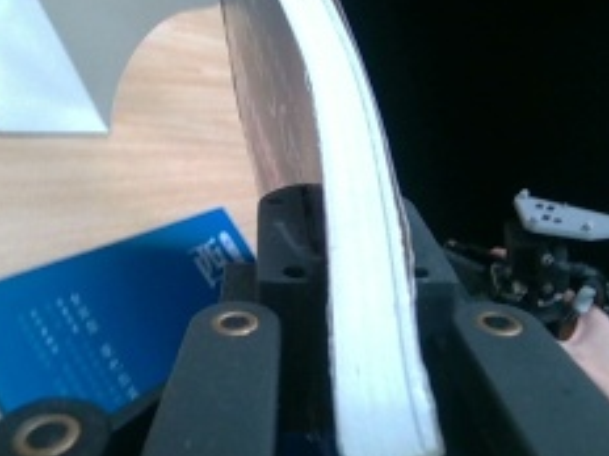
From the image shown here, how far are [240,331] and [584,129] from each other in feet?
3.90

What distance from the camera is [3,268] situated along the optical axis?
261 millimetres

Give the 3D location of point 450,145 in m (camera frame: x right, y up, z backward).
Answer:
(0.313, 0.180, -1.246)

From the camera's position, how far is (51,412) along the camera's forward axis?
0.06m

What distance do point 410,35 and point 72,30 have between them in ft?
3.31

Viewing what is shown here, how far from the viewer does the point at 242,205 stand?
0.44m

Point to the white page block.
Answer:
(371, 281)

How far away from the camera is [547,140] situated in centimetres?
114.6

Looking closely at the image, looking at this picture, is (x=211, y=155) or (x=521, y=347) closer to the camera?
(x=521, y=347)

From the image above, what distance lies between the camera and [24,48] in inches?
13.59

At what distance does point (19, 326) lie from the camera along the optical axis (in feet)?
0.67

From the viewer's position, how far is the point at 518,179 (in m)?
1.19

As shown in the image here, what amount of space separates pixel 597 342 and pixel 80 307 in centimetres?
31.6

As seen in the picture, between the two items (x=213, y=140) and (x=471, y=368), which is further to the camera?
(x=213, y=140)

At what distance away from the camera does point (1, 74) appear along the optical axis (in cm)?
31.9

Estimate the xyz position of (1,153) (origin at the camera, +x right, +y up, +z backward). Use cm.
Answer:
(-16.2, 4.0, -29.3)

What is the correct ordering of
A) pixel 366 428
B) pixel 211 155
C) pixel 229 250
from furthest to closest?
1. pixel 211 155
2. pixel 229 250
3. pixel 366 428
